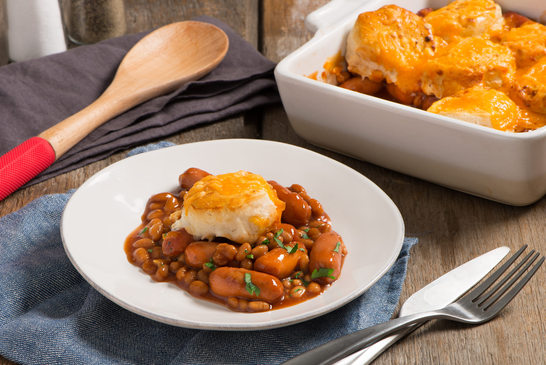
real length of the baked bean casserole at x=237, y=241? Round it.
Looks like 13 cm.
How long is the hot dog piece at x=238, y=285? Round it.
My estimate is 4 cm.
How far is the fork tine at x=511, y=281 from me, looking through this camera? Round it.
50 cm.
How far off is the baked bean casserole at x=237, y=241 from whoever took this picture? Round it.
The camera is 50 cm from the baked bean casserole at x=237, y=241.
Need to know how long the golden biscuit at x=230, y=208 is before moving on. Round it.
It measures roughly 7 cm.
